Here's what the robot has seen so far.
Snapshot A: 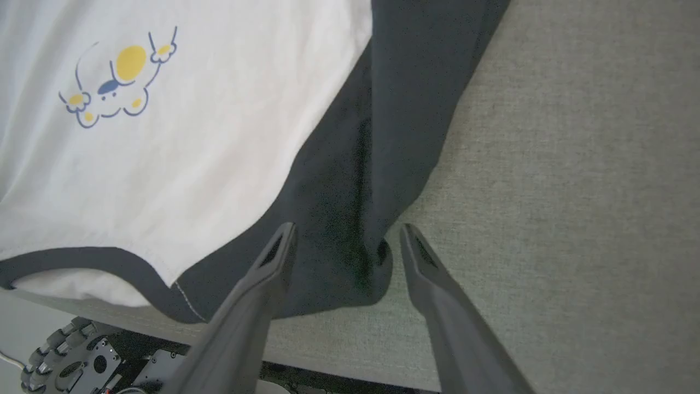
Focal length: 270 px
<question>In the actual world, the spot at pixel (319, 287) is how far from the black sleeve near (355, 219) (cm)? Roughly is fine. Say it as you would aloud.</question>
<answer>four centimetres</answer>
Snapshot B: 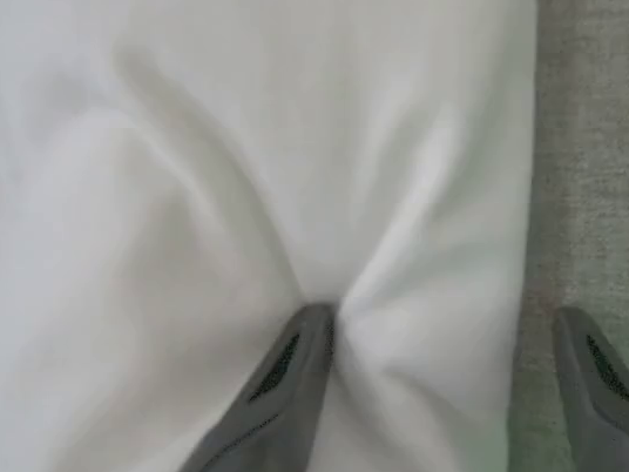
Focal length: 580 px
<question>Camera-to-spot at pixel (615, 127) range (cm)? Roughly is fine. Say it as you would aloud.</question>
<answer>ten centimetres</answer>
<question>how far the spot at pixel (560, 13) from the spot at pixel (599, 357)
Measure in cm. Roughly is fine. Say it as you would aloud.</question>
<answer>seven centimetres</answer>
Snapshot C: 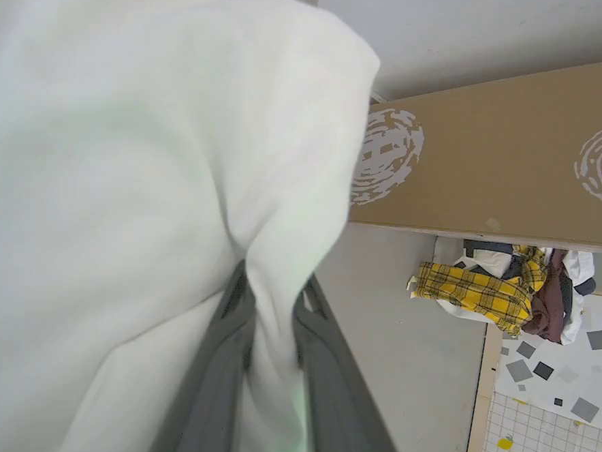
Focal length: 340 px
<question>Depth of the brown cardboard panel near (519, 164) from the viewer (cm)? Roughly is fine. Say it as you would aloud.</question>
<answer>forty-nine centimetres</answer>
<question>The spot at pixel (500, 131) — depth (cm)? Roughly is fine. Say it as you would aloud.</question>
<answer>fifty-one centimetres</answer>
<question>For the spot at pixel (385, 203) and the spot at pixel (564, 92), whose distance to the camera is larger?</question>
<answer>the spot at pixel (385, 203)</answer>
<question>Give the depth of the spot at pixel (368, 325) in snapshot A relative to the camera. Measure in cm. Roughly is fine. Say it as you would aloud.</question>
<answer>fourteen centimetres</answer>
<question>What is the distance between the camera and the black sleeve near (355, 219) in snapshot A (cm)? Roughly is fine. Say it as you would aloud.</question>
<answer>thirteen centimetres</answer>
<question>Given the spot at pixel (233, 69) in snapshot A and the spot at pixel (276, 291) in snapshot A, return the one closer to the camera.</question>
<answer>the spot at pixel (276, 291) in snapshot A</answer>
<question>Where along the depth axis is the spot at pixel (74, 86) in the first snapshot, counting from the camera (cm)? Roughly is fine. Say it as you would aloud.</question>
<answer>seventeen centimetres</answer>
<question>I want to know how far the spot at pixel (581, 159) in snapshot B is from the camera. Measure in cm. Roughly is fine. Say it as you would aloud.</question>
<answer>ten centimetres</answer>
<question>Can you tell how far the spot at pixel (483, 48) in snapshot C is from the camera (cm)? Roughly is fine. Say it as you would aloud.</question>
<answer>fifty-three centimetres</answer>
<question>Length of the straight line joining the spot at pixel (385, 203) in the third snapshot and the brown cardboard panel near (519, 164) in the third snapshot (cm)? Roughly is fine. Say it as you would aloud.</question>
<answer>twenty-one centimetres</answer>
